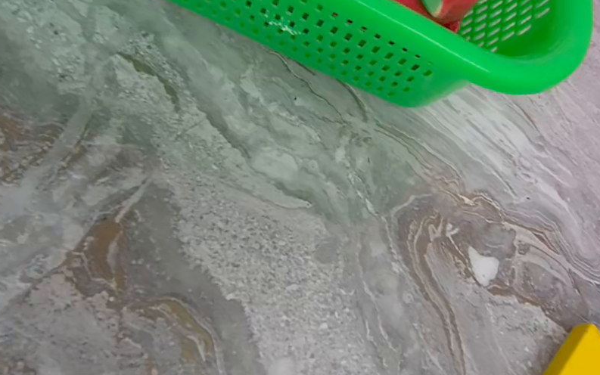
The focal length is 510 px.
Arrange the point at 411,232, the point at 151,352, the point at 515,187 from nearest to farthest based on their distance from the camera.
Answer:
the point at 151,352 → the point at 411,232 → the point at 515,187

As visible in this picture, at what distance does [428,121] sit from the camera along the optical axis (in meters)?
0.30

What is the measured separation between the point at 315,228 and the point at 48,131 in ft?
0.41

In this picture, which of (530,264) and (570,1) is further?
(530,264)

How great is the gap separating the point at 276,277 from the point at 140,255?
0.06m

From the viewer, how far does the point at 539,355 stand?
0.28 meters

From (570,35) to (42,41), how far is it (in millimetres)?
249

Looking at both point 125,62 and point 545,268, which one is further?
point 545,268

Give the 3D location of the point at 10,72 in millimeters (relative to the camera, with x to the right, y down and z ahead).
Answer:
(-125, -49, 243)

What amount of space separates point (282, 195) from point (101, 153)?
0.275 ft

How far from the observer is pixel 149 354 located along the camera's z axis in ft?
0.73

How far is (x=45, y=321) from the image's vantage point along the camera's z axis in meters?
0.22

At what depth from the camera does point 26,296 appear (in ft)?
0.71

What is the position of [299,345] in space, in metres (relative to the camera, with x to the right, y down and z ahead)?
(0.002, 0.066, 0.241)

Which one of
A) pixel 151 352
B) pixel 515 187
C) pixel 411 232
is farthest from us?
pixel 515 187

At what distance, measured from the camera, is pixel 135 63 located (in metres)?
0.26

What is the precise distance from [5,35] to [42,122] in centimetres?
4.4

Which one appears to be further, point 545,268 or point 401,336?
point 545,268

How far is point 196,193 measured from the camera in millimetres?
249

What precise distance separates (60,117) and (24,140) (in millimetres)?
16

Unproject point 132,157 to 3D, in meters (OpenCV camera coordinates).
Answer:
(-0.074, -0.014, 0.246)

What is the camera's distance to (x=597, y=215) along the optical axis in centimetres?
32.3

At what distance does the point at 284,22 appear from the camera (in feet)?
0.80
